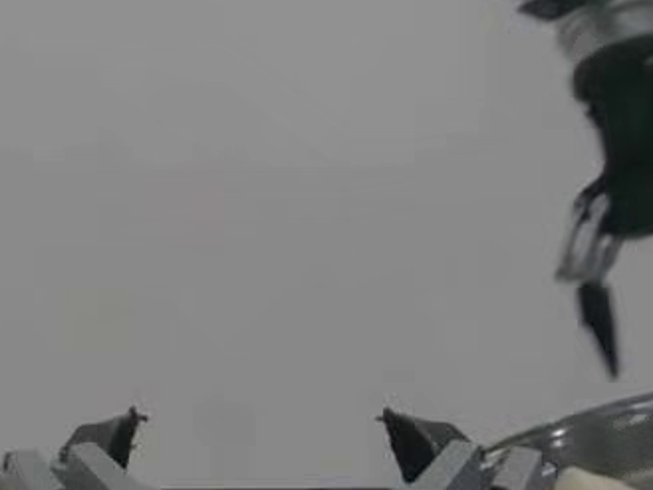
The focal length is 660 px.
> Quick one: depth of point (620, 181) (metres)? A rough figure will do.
0.41 metres
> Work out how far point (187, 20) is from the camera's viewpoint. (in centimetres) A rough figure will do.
69 centimetres
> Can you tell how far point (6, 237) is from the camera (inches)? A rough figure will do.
23 inches
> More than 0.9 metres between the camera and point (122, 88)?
Nope
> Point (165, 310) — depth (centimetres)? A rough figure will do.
61 centimetres
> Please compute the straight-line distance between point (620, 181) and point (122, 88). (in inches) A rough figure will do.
18 inches
